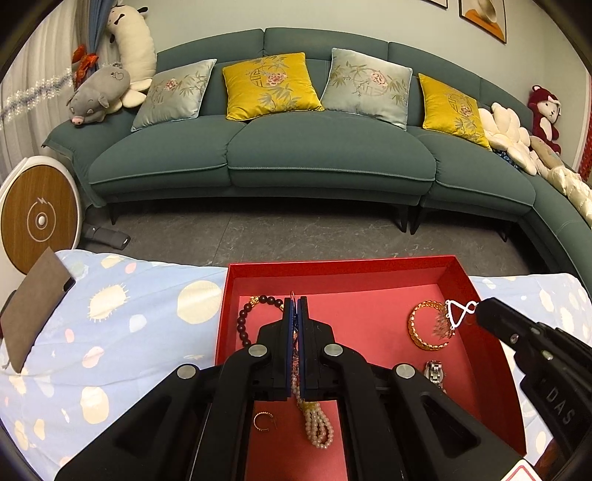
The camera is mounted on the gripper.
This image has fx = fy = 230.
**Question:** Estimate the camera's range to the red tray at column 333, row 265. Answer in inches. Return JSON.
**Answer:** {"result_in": 8.1}

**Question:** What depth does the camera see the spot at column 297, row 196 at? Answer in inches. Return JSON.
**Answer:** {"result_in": 30.1}

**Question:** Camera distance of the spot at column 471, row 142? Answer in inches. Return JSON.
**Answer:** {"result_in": 31.2}

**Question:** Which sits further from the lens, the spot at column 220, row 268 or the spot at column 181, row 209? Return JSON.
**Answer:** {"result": "spot at column 181, row 209"}

